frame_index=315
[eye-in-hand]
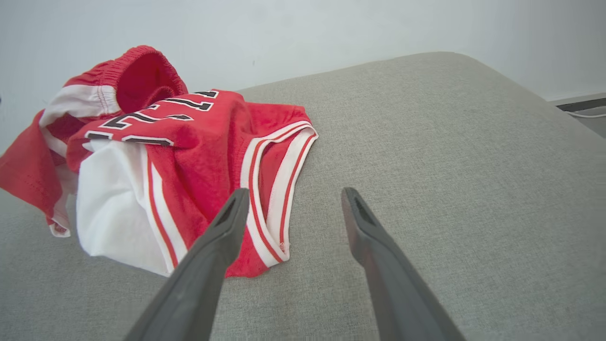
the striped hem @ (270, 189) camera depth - 22.5 cm
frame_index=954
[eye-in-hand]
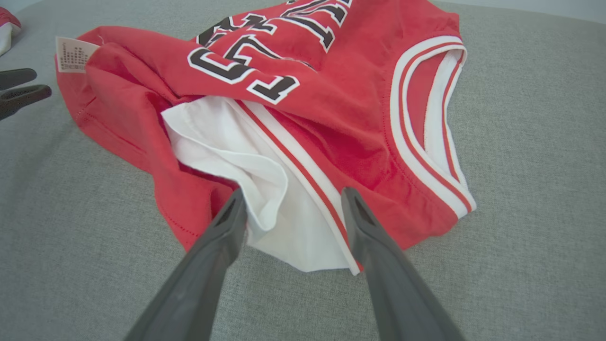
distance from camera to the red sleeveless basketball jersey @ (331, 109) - 13.9 cm
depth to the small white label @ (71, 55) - 16.6 cm
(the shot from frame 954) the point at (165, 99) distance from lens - 15.8 cm
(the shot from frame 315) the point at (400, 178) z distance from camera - 22.6 cm
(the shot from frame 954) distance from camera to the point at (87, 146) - 19.5 cm
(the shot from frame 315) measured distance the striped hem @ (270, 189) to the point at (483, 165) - 21.0 cm
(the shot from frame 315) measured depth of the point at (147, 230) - 16.0 cm
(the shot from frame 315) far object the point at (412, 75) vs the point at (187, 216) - The point at (412, 75)
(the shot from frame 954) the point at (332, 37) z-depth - 16.5 cm
